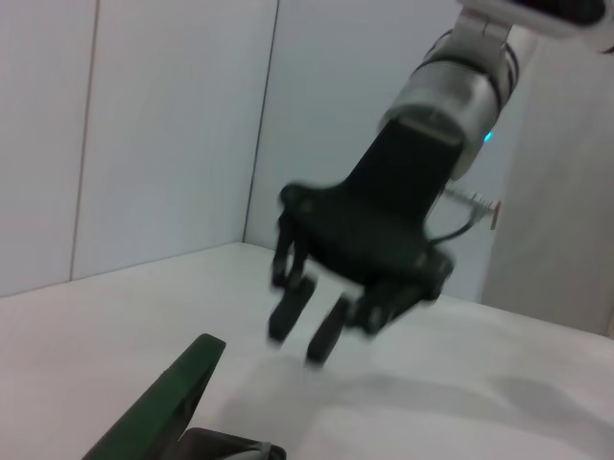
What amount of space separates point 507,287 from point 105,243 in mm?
1311

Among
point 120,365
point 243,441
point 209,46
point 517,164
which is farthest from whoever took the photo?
point 517,164

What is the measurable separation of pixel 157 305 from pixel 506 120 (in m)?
0.540

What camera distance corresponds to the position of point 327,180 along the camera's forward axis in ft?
2.995

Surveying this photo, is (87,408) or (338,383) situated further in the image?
(338,383)

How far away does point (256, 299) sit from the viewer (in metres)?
0.693

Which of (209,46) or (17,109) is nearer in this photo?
(17,109)

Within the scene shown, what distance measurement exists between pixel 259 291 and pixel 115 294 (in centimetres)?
17.8

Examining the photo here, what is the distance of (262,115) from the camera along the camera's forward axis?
93.9 cm

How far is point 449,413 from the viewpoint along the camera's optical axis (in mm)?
487

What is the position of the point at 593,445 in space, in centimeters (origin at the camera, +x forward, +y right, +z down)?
(47.4, 23.6, 17.2)

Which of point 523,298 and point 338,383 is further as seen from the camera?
point 523,298

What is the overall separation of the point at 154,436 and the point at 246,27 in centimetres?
70.6

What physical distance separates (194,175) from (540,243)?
1213mm

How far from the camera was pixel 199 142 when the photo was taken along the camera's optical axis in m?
0.787

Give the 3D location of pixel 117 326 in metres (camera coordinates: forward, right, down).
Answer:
(0.544, -0.169, 0.087)

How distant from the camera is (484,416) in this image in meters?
0.492

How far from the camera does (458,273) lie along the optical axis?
0.869m

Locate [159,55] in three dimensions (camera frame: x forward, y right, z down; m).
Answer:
(0.670, -0.160, -0.203)

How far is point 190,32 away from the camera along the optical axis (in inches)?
28.25

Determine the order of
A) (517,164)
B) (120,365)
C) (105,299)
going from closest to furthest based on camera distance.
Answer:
(120,365) → (105,299) → (517,164)

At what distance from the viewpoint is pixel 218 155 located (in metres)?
0.842

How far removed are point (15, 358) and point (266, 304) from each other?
0.951 feet
